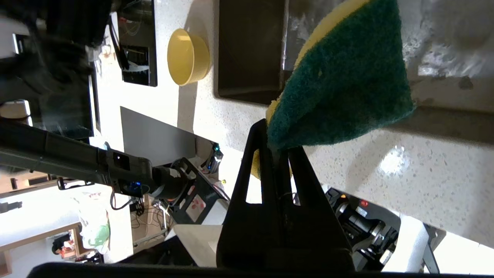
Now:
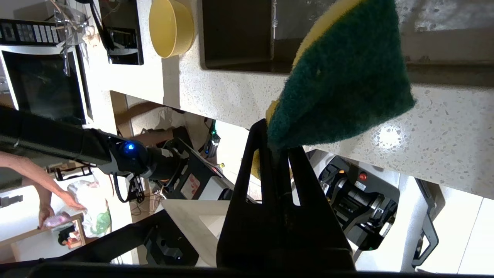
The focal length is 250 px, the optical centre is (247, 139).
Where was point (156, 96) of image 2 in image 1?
[169, 118]
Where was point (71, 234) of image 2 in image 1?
[65, 243]
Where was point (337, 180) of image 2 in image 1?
[339, 204]
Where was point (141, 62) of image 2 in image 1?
[154, 83]
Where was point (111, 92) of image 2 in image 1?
[121, 107]
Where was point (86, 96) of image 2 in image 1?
[96, 109]
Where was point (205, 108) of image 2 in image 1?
[215, 134]
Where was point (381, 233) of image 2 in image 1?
[381, 260]
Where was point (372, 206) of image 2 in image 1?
[373, 232]
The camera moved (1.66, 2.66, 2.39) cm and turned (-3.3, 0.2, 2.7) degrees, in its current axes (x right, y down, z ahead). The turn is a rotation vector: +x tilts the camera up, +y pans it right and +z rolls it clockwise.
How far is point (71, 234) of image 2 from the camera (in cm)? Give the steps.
Same point in image 1: (65, 243)
Lens distortion: small
With the camera's turn undone = (65, 243) rotated by (3.3, -0.2, -2.7) degrees = (73, 235)
Parallax in x = 73 - 71 = 2 px, too small to triangulate
Depth ≈ 404.4 cm
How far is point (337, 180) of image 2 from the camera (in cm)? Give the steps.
Same point in image 1: (339, 204)
Lens distortion: small
With the camera's turn undone = (339, 204) rotated by (3.3, -0.2, -2.7) degrees = (339, 184)
Parallax in y = 184 - 180 = 4 px, too small to triangulate
Depth ≈ 106.5 cm
